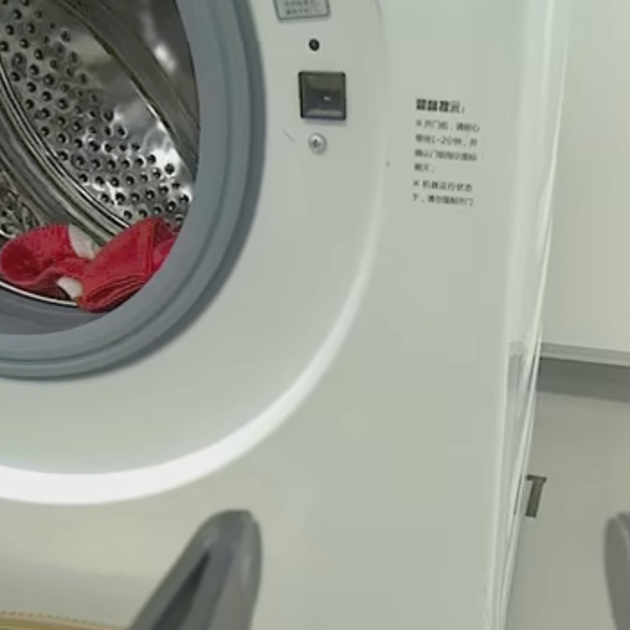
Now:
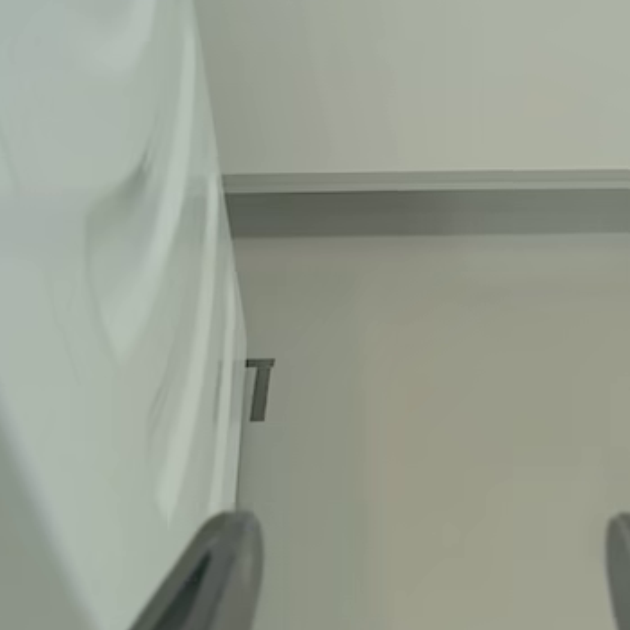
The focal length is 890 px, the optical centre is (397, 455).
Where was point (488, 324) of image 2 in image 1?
out of view
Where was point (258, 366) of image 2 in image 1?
[534, 480]
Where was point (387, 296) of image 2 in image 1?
out of view
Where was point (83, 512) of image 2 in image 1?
[501, 489]
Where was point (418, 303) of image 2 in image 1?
out of view
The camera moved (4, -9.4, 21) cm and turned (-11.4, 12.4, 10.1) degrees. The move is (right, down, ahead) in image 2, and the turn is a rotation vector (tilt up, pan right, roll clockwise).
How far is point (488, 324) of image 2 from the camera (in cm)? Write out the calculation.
In image 1: out of view, so can't triangulate
Estimated depth ≈ 75.8 cm
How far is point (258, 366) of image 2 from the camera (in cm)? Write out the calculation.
In image 1: (534, 480)
Lens distortion: small
Corrected for the turn = (534, 480) rotated by (11.4, -12.4, -10.1) degrees = (328, 295)
Parallax in y = 295 − 366 = -71 px
Pixels from centre = 295 − 455 = -160 px
Depth = (focal length × move down − pixels from centre × move ahead) / parallax = (890 × (-9.4) − (-160) × 21) / (-71) = (-8366 − (-3360)) / (-71) = -5006 / (-71) = 70.5 cm
